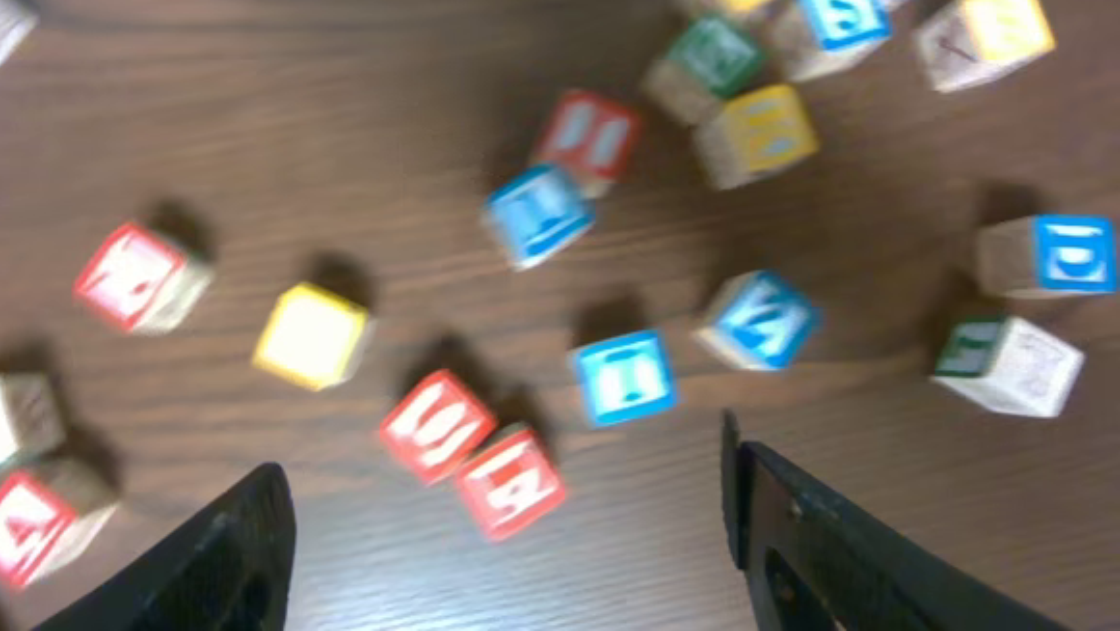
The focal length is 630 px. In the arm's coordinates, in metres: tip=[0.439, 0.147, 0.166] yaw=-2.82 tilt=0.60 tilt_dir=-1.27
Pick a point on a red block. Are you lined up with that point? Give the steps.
Red block: at (440, 421)
Where the gripper would land if lowered straight down: (493, 439)
Error right in the picture ≈ -0.020 m
Error up in the picture ≈ 0.007 m
Picture right, in the arm's axes = (cos(yaw), sin(yaw)) = (cos(-2.82), sin(-2.82)) = (-0.949, -0.316)
Picture up, in the arm's axes = (-sin(yaw), cos(yaw)) = (0.316, -0.949)
Move = error right × picture right + error up × picture up = -0.020 × (-0.949, -0.316) + 0.007 × (0.316, -0.949) = (0.021, 0.000) m
Target = tip + move = (0.439, 0.147) + (0.021, 0.000) = (0.460, 0.147) m
Distance to move = √(0.021² + 0.000²) = 0.021 m
Lined up (within 0.02 m)? 0.021 ≥ 0.02, so no
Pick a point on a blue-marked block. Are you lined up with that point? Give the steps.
Blue-marked block: at (762, 323)
Where the gripper would land if lowered straight down: (493, 439)
Error right in the picture ≈ 0.104 m
Error up in the picture ≈ 0.044 m
Picture right, in the arm's axes = (cos(yaw), sin(yaw)) = (cos(-2.82), sin(-2.82)) = (-0.949, -0.316)
Picture up, in the arm's axes = (-sin(yaw), cos(yaw)) = (0.316, -0.949)
Move = error right × picture right + error up × picture up = 0.104 × (-0.949, -0.316) + 0.044 × (0.316, -0.949) = (-0.085, -0.075) m
Target = tip + move = (0.439, 0.147) + (-0.085, -0.075) = (0.354, 0.072) m
Distance to move = √((-0.085)² + (-0.075)²) = 0.113 m
Lined up (within 0.02 m)? 0.113 ≥ 0.02, so no
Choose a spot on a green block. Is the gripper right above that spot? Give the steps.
Green block: at (716, 51)
Where the gripper would land if lowered straight down: (493, 439)
Error right in the picture ≈ 0.090 m
Error up in the picture ≈ 0.156 m
Picture right, in the arm's axes = (cos(yaw), sin(yaw)) = (cos(-2.82), sin(-2.82)) = (-0.949, -0.316)
Picture up, in the arm's axes = (-sin(yaw), cos(yaw)) = (0.316, -0.949)
Move = error right × picture right + error up × picture up = 0.090 × (-0.949, -0.316) + 0.156 × (0.316, -0.949) = (-0.036, -0.176) m
Target = tip + move = (0.439, 0.147) + (-0.036, -0.176) = (0.403, -0.029) m
Distance to move = √((-0.036)² + (-0.176)²) = 0.180 m
Lined up (within 0.02 m)? 0.180 ≥ 0.02, so no
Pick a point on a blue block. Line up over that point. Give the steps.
Blue block: at (621, 363)
Where the gripper would land if lowered straight down: (493, 439)
Error right in the picture ≈ 0.048 m
Error up in the picture ≈ 0.028 m
Picture right, in the arm's axes = (cos(yaw), sin(yaw)) = (cos(-2.82), sin(-2.82)) = (-0.949, -0.316)
Picture up, in the arm's axes = (-sin(yaw), cos(yaw)) = (0.316, -0.949)
Move = error right × picture right + error up × picture up = 0.048 × (-0.949, -0.316) + 0.028 × (0.316, -0.949) = (-0.037, -0.042) m
Target = tip + move = (0.439, 0.147) + (-0.037, -0.042) = (0.402, 0.105) m
Distance to move = √((-0.037)² + (-0.042)²) = 0.056 m
Lined up already (within 0.02 m)? 0.056 ≥ 0.02, so no
